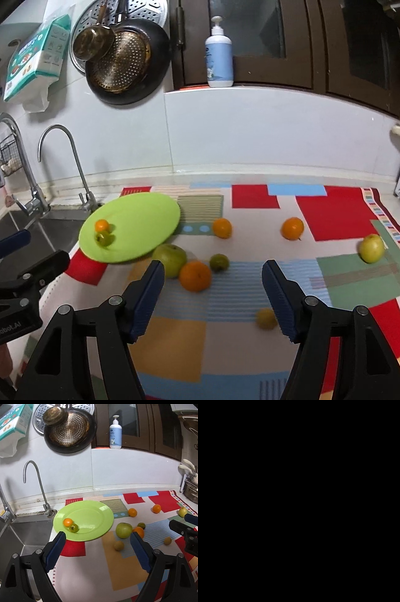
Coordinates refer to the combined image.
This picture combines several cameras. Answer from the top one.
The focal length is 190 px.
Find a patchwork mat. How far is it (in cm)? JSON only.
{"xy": [333, 208], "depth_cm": 37.2}
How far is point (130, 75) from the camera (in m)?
0.30
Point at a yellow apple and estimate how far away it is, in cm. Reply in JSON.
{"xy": [372, 247], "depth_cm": 22.7}
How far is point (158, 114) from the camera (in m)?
0.39
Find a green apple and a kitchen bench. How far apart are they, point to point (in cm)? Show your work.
Green apple: at (170, 258), depth ~ 24.2 cm
Kitchen bench: at (318, 180), depth ~ 43.6 cm
Offset across the image ~ 35.9 cm
Depth offset = 43.6 - 24.2 = 19.4 cm
Total distance = sqrt(offset across the image**2 + depth offset**2) = sqrt(35.9**2 + 19.4**2) = 40.8 cm
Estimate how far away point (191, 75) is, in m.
0.39
